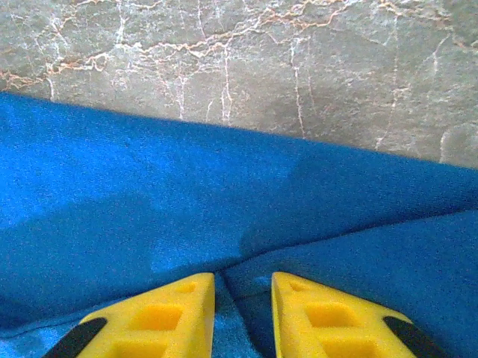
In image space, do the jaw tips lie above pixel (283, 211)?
no
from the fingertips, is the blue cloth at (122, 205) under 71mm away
yes
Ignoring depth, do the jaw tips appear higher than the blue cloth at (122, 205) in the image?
no
